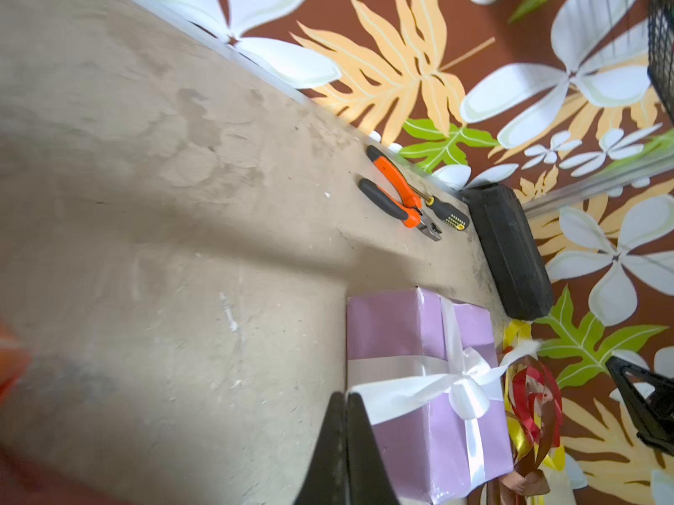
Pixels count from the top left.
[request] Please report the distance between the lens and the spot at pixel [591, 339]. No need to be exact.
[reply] 59 cm.
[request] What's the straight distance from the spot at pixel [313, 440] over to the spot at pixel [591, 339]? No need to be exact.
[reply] 69 cm.
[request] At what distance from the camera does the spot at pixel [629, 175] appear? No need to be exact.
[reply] 56 cm.
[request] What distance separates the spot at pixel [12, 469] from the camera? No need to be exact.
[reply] 12 cm.
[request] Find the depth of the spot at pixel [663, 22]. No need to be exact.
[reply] 22 cm.
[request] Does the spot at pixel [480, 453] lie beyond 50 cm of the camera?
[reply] Nope.
